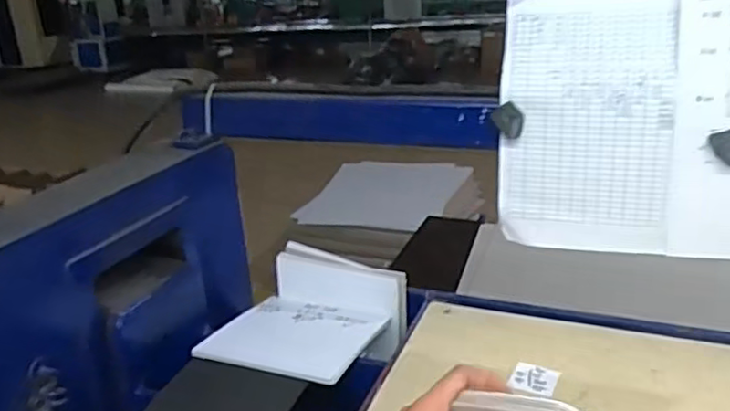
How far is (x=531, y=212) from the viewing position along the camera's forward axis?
30.24 inches

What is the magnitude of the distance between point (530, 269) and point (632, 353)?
1309 millimetres

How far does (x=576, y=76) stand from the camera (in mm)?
706

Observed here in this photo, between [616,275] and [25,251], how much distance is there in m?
1.79

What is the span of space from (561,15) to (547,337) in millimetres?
390

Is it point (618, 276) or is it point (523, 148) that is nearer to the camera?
point (523, 148)

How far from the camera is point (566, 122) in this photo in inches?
28.29

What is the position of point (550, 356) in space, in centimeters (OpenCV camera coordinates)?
(22.2, 18.1, 76.3)

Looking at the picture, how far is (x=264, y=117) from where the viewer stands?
0.89 m

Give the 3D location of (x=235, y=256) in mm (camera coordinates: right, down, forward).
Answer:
(-197, 77, 975)

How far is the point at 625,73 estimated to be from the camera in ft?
2.24

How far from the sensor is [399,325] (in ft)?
2.97

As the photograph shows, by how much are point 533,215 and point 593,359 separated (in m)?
0.18

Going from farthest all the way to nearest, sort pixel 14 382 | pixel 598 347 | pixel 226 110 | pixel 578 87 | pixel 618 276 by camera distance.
pixel 618 276 > pixel 226 110 > pixel 598 347 > pixel 578 87 > pixel 14 382

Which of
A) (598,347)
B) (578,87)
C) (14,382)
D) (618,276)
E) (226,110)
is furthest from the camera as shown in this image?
(618,276)

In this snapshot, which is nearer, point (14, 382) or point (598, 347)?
point (14, 382)

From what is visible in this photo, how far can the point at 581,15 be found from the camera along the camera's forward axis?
0.70m

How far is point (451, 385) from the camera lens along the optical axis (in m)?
0.49

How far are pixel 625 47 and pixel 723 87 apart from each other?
104mm

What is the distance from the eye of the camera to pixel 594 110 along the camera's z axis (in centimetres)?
70.2

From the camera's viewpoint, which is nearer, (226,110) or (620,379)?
(620,379)

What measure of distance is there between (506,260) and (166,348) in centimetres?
140.3

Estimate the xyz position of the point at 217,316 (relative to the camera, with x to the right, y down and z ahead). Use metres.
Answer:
(-0.214, 0.161, 0.925)
